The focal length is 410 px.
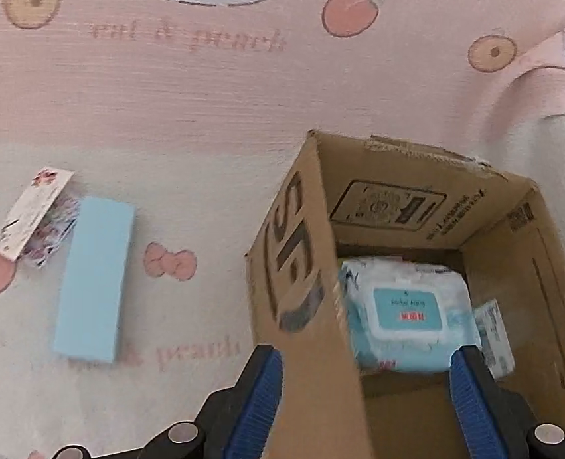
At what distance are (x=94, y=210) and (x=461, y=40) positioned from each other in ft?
1.590

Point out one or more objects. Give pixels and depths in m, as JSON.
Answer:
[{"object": "pink cartoon blanket", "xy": [195, 74], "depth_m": 0.435}, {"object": "cards", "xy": [30, 213], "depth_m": 0.357}, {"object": "light blue block", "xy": [95, 277], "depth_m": 0.347}]

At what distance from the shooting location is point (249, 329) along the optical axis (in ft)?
1.312

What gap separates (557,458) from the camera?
0.055m

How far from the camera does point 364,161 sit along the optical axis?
307mm

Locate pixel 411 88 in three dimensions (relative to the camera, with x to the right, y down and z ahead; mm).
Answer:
(166, -192, 506)

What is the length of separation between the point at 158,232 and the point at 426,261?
0.302 metres

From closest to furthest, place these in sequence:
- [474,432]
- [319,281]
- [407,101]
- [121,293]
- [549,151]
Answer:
1. [474,432]
2. [319,281]
3. [121,293]
4. [549,151]
5. [407,101]

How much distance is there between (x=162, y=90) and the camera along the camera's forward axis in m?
0.436

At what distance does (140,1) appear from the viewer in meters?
0.360

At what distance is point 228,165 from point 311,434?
0.327 m

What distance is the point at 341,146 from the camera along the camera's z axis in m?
0.292

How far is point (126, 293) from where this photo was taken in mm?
379

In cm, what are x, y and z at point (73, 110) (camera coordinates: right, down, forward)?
(-25.0, -13.7, 41.9)

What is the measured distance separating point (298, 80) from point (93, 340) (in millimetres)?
359

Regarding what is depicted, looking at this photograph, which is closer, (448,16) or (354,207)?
(354,207)

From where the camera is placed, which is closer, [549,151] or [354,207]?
[354,207]

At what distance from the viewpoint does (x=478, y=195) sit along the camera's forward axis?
355 millimetres
